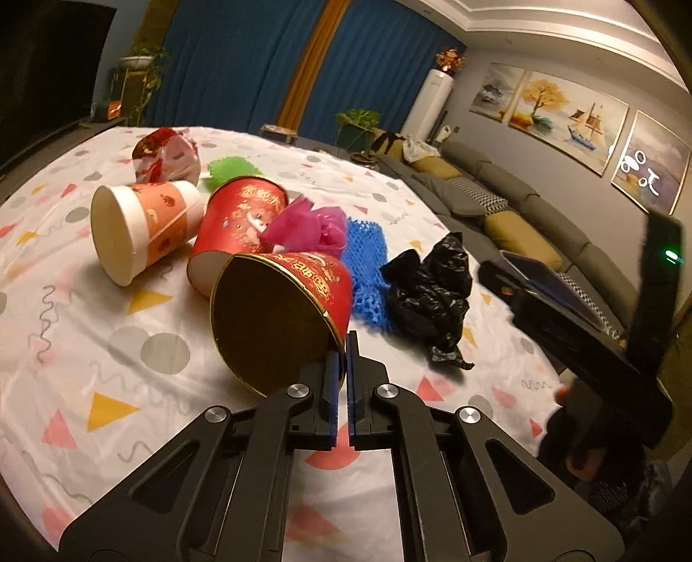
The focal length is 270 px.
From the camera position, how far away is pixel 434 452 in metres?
0.052

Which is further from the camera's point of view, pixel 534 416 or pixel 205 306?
pixel 534 416

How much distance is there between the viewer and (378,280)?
0.253 metres

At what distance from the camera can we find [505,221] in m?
1.643

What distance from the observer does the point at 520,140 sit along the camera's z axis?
1.900 meters

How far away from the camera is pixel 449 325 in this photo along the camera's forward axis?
207 mm

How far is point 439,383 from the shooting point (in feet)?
0.625

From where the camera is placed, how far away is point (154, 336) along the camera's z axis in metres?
0.130

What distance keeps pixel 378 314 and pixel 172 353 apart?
156mm

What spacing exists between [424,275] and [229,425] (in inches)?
7.54

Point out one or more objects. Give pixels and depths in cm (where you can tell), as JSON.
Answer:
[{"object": "patterned tablecloth", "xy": [87, 346]}, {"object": "white-and-orange cup", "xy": [139, 229], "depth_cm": 11.7}, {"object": "crumpled black bag", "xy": [428, 294], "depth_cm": 21.1}, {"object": "red foil wrapper", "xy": [164, 156], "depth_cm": 20.3}, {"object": "red paper cup", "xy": [281, 316], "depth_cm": 15.3}]

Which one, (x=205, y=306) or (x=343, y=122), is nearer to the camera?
(x=205, y=306)

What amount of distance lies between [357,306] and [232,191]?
132 millimetres

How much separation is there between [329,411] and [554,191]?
97.53 inches

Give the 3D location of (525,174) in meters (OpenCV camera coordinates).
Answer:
(1.690, -0.929, 1.891)

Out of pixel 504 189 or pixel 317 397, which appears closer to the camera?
pixel 317 397

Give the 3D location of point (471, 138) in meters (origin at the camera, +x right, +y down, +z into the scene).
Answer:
(1.485, -1.584, 2.519)

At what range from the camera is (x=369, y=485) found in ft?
0.366
